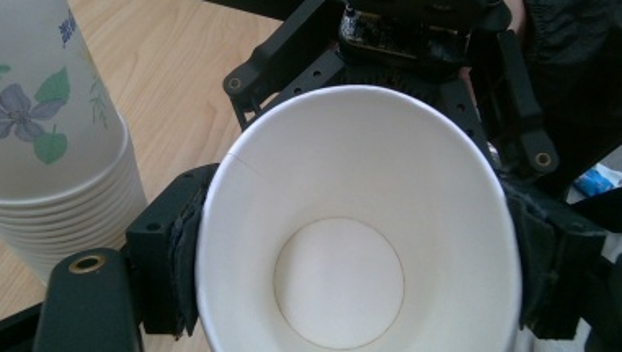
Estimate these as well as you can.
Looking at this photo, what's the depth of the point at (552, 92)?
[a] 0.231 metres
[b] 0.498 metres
a
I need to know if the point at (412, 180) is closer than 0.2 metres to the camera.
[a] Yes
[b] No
a
